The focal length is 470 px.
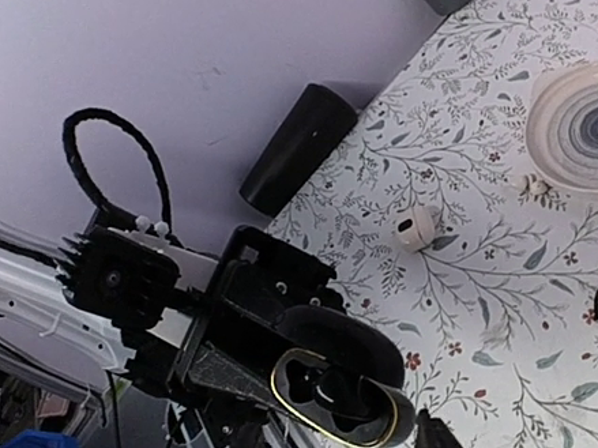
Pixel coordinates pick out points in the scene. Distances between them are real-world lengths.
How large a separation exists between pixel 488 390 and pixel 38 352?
694mm

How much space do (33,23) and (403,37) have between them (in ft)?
2.010

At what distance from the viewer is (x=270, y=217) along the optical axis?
30.33 inches

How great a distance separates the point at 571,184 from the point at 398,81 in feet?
1.221

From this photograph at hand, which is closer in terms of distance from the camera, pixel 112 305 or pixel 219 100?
pixel 112 305

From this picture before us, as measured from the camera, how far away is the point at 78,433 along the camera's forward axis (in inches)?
30.46

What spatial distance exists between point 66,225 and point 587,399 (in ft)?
2.268

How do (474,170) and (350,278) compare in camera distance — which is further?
(350,278)

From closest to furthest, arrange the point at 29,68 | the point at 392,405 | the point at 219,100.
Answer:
the point at 392,405, the point at 29,68, the point at 219,100

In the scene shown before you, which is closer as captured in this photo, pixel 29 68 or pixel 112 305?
pixel 112 305

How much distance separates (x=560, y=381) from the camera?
0.332 meters

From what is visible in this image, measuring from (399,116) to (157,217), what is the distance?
15.90 inches

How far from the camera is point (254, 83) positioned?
696 millimetres

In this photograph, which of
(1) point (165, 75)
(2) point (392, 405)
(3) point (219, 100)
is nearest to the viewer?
(2) point (392, 405)

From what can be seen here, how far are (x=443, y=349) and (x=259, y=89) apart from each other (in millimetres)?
478

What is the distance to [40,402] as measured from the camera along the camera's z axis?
3.007 ft

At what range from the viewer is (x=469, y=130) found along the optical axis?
551 mm

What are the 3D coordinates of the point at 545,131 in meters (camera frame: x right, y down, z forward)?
(0.272, -0.101, 0.456)

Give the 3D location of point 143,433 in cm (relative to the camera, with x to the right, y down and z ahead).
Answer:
(-24.5, 32.6, 64.9)

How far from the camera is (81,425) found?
0.783 meters

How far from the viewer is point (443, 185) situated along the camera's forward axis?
0.533m

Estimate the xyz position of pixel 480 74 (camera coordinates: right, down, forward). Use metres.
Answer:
(0.250, -0.208, 0.589)

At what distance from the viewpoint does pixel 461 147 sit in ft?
1.786
